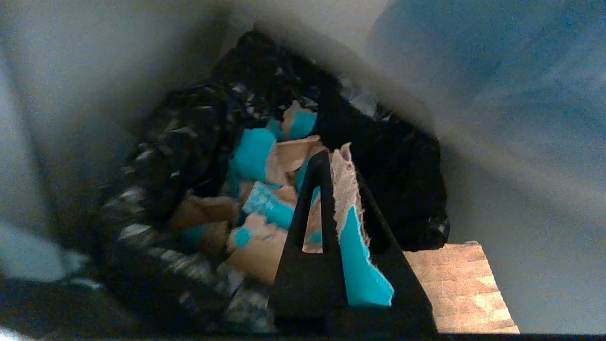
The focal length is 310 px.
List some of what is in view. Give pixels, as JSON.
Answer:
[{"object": "torn cardboard scrap", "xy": [352, 237]}]

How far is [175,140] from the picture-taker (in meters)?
0.272

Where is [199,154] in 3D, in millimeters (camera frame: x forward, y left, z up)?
(305, 104, 20)

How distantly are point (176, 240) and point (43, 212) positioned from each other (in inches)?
6.57

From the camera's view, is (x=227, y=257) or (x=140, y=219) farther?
(x=227, y=257)

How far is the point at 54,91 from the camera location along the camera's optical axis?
228 mm

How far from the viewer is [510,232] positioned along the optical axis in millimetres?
301

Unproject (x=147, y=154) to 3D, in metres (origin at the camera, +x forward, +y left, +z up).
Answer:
(0.247, 0.126, 0.016)

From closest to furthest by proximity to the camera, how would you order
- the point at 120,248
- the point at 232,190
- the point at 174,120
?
the point at 120,248 < the point at 174,120 < the point at 232,190

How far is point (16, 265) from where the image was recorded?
288mm

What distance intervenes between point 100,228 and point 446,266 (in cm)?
22.1

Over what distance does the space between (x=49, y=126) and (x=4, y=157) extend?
0.039m

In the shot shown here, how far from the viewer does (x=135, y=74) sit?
0.304 m

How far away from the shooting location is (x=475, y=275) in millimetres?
110

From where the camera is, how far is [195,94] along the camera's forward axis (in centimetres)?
31.8

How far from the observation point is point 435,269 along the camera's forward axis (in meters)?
0.113

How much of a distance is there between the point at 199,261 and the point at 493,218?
0.971 feet

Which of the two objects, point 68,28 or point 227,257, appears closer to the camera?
point 68,28
